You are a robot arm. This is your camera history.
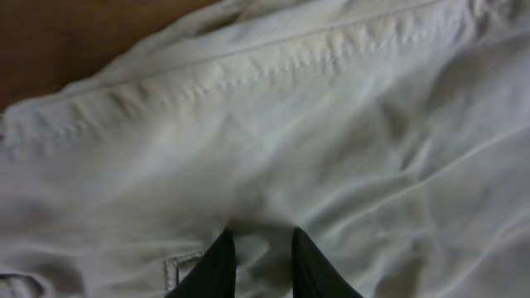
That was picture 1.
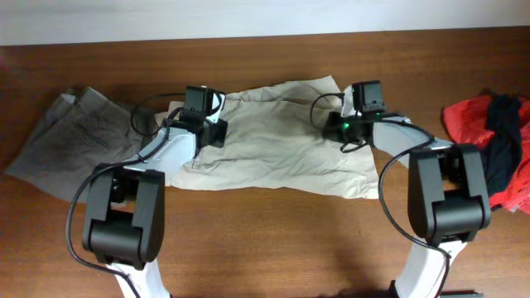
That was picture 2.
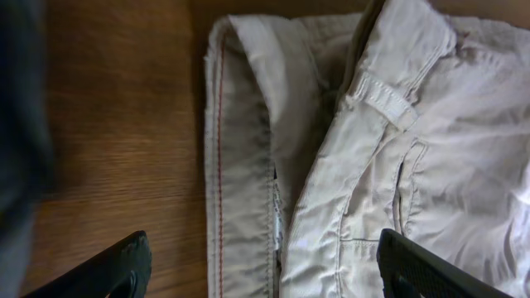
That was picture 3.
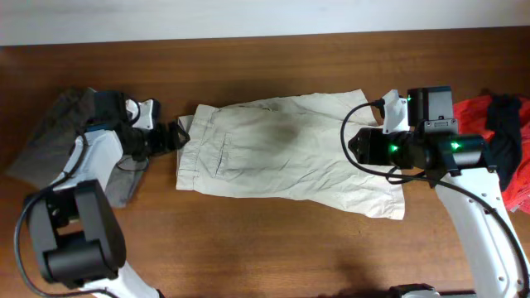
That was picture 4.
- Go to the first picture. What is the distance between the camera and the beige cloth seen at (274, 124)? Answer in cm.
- Looks like 9.7 cm.
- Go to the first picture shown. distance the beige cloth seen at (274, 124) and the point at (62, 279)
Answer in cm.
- Around 9.7 cm, point to point.
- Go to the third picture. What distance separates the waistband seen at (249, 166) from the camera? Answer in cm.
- About 15.3 cm.
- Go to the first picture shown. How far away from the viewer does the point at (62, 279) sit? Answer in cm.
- Approximately 9.8 cm.
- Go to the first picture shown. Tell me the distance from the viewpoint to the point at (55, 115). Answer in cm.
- The camera is 9.4 cm from the point at (55, 115).
